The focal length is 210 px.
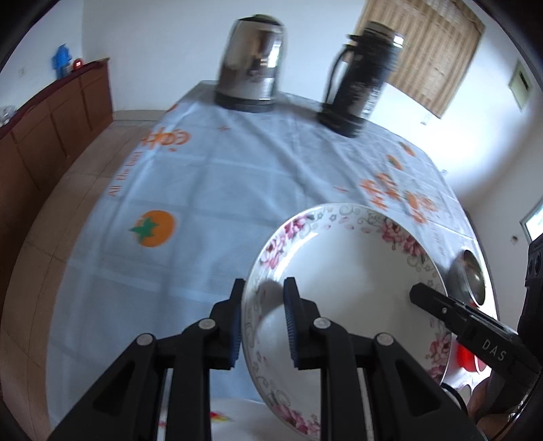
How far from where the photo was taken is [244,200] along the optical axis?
0.897ft

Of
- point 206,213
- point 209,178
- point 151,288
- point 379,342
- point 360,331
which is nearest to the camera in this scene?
point 379,342

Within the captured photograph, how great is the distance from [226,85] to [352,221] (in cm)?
42.8

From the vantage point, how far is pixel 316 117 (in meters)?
0.492

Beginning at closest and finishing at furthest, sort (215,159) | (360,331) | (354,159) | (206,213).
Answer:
1. (360,331)
2. (206,213)
3. (215,159)
4. (354,159)

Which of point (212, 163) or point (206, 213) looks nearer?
point (206, 213)

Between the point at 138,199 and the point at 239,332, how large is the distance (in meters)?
0.234

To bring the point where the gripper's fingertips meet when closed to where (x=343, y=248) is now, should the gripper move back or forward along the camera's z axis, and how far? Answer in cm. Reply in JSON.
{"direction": "forward", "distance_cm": 3.3}

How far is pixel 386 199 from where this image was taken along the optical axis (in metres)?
0.357

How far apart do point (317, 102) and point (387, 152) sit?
28.0cm

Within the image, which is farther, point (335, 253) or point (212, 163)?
point (212, 163)

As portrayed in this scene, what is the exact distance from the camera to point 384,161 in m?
0.452

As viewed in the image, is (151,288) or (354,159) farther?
(354,159)

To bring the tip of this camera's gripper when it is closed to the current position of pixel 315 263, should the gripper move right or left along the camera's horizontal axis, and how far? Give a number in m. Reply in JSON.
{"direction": "right", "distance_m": 0.039}

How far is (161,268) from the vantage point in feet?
0.652

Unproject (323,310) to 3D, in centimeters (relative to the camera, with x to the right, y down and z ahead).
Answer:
(4.4, 5.9, 14.3)

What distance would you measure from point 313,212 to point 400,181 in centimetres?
42.1

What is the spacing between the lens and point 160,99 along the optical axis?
4.965 ft

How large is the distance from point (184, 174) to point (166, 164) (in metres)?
0.041

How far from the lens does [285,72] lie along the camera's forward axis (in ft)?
4.282

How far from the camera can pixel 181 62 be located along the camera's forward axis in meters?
1.218

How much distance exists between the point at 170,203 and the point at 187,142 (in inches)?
5.56

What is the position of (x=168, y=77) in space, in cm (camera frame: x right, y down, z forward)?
(-87.1, -138.9, 132.2)

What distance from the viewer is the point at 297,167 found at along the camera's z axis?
1.115 ft

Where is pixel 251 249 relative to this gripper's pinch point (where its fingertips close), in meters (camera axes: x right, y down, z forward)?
(-0.016, -0.015, 0.106)

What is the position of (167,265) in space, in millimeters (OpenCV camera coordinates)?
(-104, 36, 203)

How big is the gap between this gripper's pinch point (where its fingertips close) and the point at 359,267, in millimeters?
88
